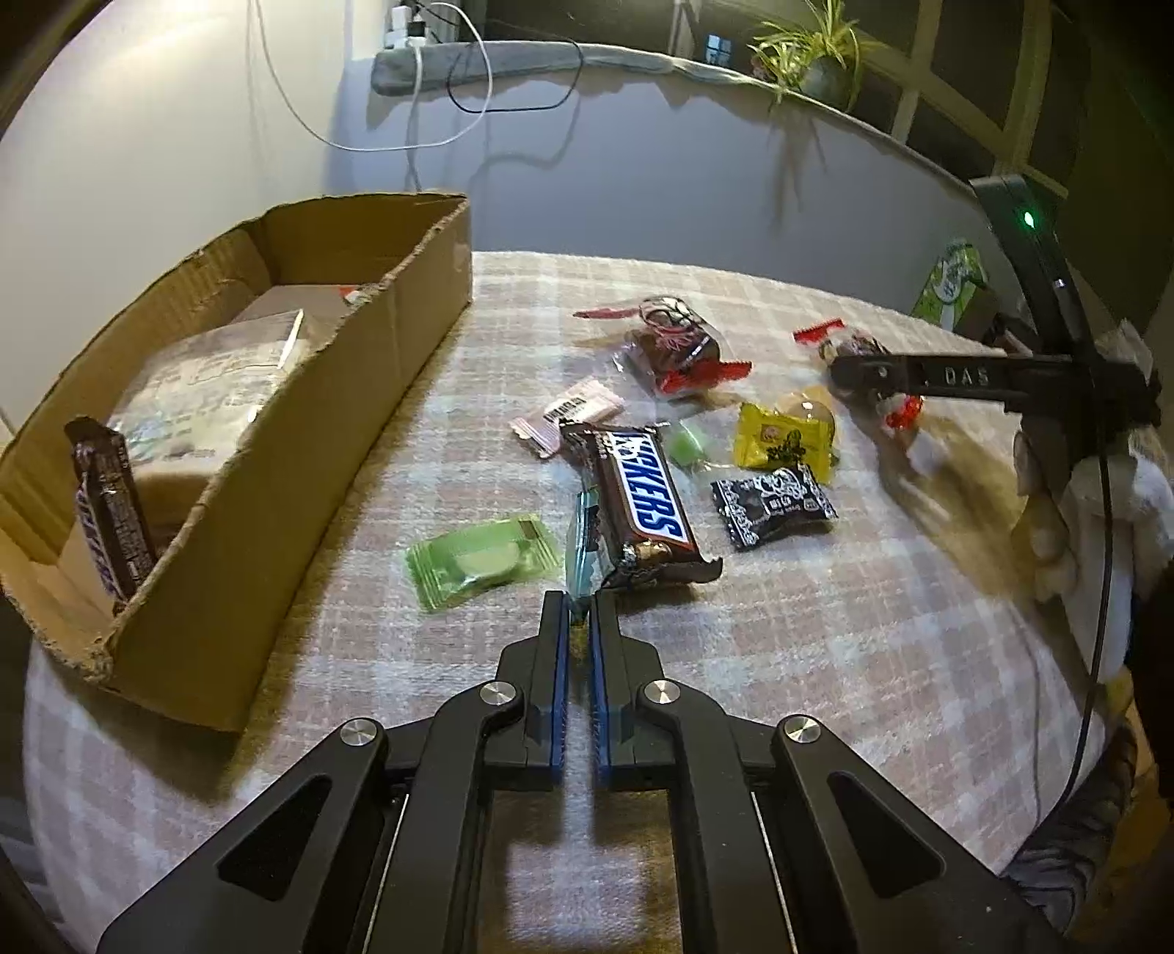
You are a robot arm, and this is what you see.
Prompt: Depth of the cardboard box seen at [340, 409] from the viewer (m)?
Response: 0.131 m

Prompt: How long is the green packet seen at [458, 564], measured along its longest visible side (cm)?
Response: 4.8 cm

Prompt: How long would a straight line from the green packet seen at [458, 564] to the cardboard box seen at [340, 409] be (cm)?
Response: 6.4 cm

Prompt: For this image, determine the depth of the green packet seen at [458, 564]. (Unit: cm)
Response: 13.5 cm

